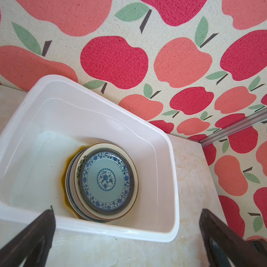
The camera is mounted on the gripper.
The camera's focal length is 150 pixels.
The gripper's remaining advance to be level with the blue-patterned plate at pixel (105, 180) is 231 millimeters.
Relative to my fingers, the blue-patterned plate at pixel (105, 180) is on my left.
